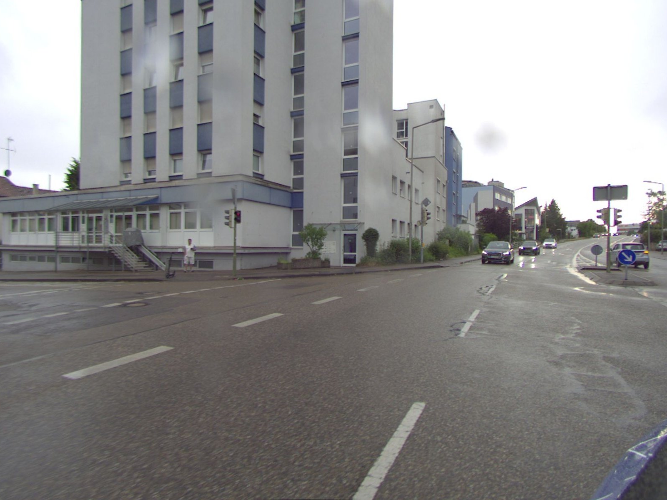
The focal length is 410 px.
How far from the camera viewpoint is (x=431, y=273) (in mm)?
18238

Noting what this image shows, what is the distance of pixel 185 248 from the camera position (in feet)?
72.1

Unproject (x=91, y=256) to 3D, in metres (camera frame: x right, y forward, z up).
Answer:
(-16.99, 28.11, -0.44)

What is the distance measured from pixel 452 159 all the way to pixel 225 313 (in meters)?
49.0

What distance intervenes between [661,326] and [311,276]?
12.4 meters

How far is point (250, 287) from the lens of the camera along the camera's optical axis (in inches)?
513

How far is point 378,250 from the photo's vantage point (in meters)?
25.4

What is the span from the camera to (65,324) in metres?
7.25

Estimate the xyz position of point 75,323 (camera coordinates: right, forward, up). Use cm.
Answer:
(-473, 733, -130)

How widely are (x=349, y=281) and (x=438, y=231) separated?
97.5 feet

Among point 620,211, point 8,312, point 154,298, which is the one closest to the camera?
point 8,312

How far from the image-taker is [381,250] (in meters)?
24.2

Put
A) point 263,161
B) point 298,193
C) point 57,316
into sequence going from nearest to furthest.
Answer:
point 57,316
point 263,161
point 298,193

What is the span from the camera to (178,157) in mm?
24689

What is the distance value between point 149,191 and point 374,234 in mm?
14053

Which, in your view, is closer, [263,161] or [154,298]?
[154,298]

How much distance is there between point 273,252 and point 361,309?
17573 millimetres

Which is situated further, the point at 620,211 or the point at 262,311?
the point at 620,211

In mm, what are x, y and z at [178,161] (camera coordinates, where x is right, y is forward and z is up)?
(-9464, 24720, 5203)

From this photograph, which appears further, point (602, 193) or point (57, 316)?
point (602, 193)

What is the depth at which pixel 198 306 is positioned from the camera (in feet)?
30.0

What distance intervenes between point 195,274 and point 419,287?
11.4 m

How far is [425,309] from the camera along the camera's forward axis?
904cm
